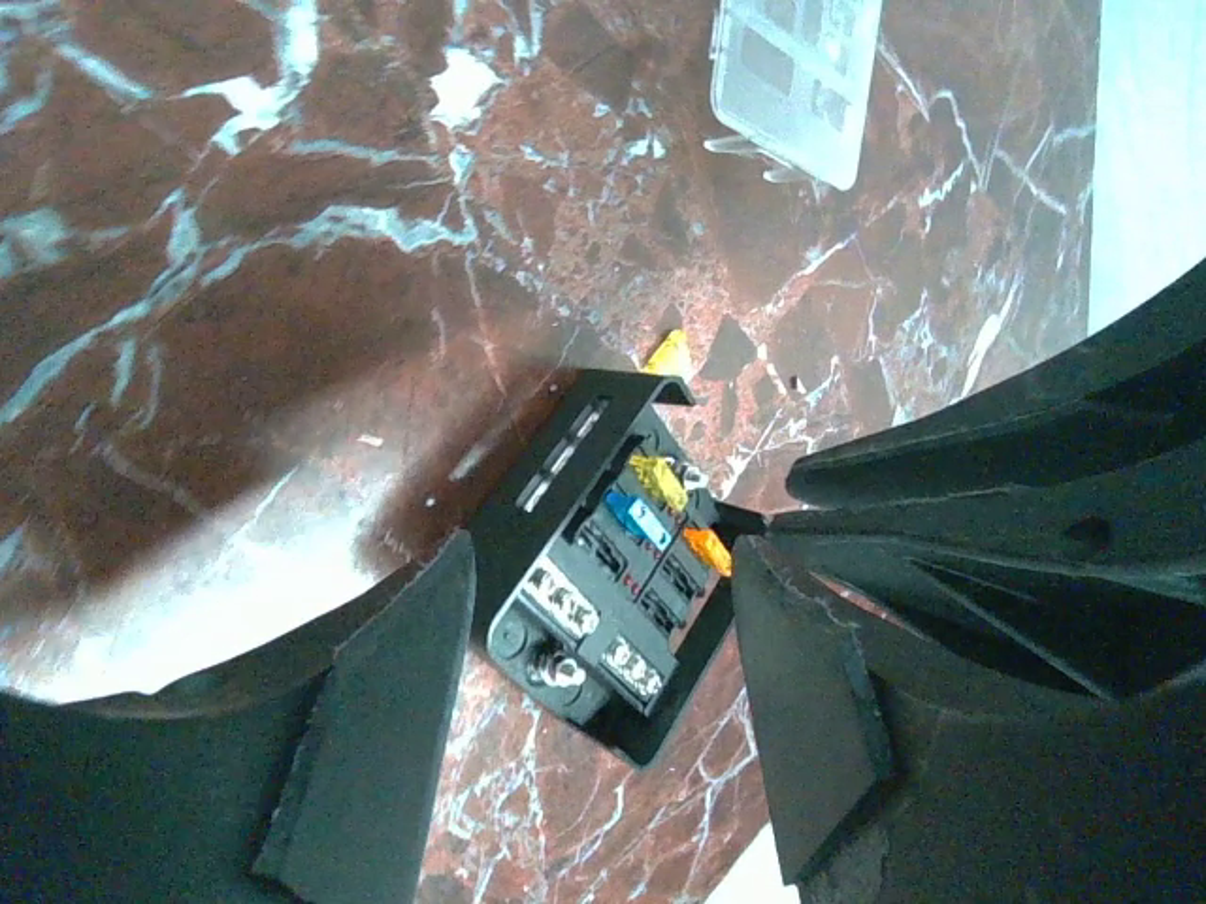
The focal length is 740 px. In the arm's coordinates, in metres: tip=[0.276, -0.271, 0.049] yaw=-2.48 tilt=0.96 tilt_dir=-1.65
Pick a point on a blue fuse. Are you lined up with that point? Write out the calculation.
Blue fuse: at (630, 509)
Going straight down, the gripper lands at: (430, 488)
Error right in the image ≈ 0.040 m
Error up in the image ≈ -0.007 m
Image right, in the arm's axes = (cos(yaw), sin(yaw)) = (cos(-2.48), sin(-2.48)) = (-0.789, -0.614)
Image up, in the arm's axes = (-sin(yaw), cos(yaw)) = (0.614, -0.789)
Move = error right · image right + error up · image up = 0.040 · (-0.789, -0.614) + (-0.007) · (0.614, -0.789) = (-0.036, -0.019) m
Goal = tip + move = (0.276, -0.271) + (-0.036, -0.019) = (0.240, -0.290) m
Distance to move = √((-0.036)² + (-0.019)²) = 0.041 m
Lined up (within 0.02 m)? 0.041 ≥ 0.02, so no
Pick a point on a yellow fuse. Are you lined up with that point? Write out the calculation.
Yellow fuse: at (654, 475)
Going straight down, the gripper lands at: (430, 488)
Error right in the image ≈ 0.048 m
Error up in the image ≈ 0.000 m
Image right, in the arm's axes = (cos(yaw), sin(yaw)) = (cos(-2.48), sin(-2.48)) = (-0.789, -0.614)
Image up, in the arm's axes = (-sin(yaw), cos(yaw)) = (0.614, -0.789)
Move = error right · image right + error up · image up = 0.048 · (-0.789, -0.614) + 0.000 · (0.614, -0.789) = (-0.038, -0.029) m
Goal = tip + move = (0.276, -0.271) + (-0.038, -0.029) = (0.238, -0.300) m
Distance to move = √((-0.038)² + (-0.029)²) = 0.048 m
Lined up (within 0.02 m)? 0.048 ≥ 0.02, so no
